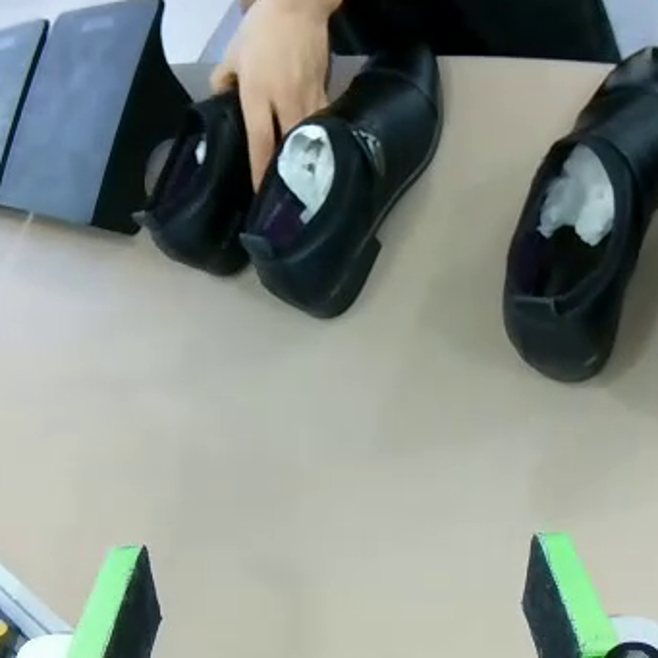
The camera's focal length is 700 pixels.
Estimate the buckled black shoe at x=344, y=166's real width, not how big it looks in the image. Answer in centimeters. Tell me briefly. Roughly 9.7 cm.
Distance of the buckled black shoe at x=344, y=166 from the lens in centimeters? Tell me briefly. That's 48.9 cm.
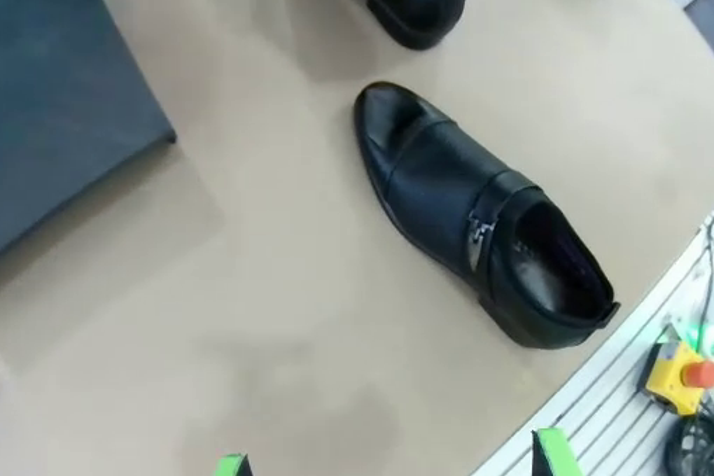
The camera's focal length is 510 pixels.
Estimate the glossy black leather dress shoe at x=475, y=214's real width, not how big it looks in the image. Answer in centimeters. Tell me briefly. Roughly 9.1 cm.
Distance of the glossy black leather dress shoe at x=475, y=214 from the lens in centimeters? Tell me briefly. That's 36.2 cm.
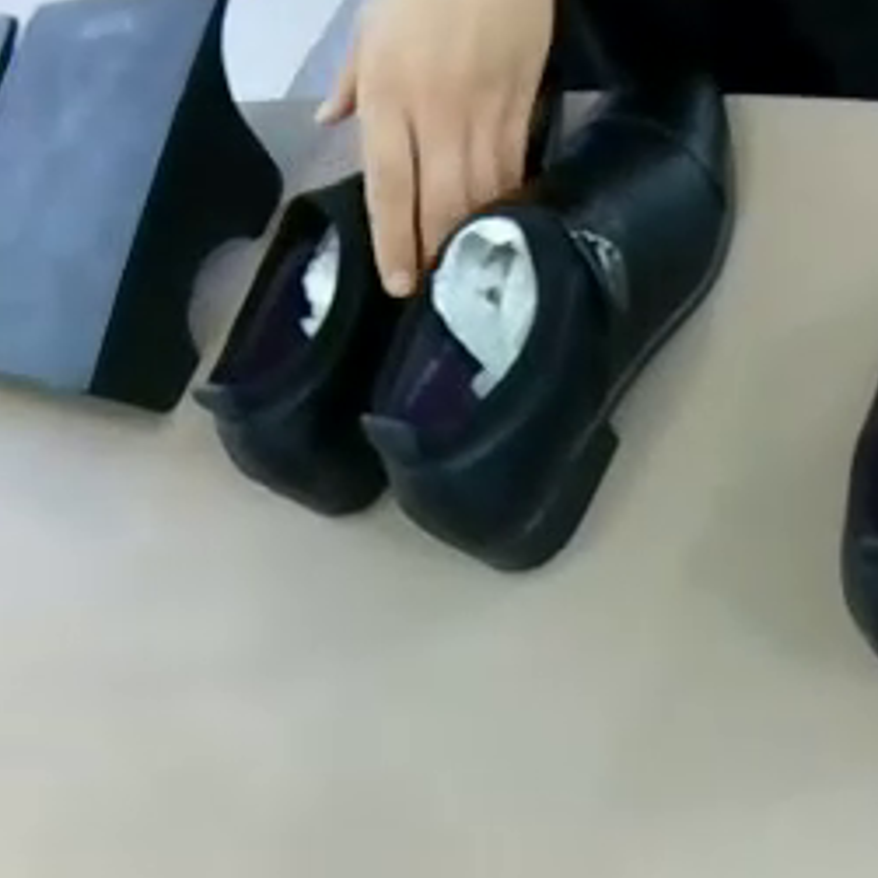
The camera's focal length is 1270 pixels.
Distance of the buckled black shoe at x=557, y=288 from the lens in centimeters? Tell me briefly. That's 48.6 cm.
